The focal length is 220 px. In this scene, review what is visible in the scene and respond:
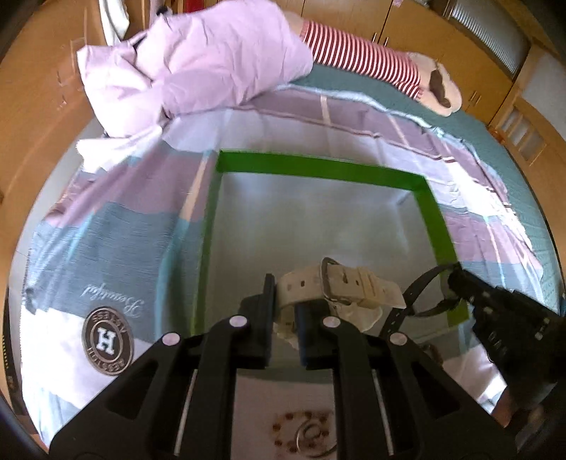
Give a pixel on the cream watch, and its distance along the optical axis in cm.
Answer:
(340, 287), 9.4 cm

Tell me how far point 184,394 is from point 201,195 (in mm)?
255

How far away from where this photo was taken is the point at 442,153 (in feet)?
1.44

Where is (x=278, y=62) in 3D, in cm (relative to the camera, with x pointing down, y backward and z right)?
(-36.6, -39.2, -1.1)

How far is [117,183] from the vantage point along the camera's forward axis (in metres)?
0.23

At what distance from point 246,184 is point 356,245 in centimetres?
15.9

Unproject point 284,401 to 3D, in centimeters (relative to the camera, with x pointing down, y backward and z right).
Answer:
(17.7, -16.6, 0.1)

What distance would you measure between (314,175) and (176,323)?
0.23 meters

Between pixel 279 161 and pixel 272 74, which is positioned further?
pixel 272 74

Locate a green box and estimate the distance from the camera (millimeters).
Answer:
(318, 168), 249 millimeters

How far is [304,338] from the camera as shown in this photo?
71mm

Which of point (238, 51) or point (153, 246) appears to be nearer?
point (153, 246)

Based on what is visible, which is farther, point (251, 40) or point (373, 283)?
point (251, 40)

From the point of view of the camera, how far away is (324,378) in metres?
0.18

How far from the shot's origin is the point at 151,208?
0.816ft

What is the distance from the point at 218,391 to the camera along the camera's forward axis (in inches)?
1.73

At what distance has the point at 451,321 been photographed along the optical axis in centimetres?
18.1

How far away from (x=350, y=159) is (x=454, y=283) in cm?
27.6

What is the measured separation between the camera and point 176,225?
24.3cm
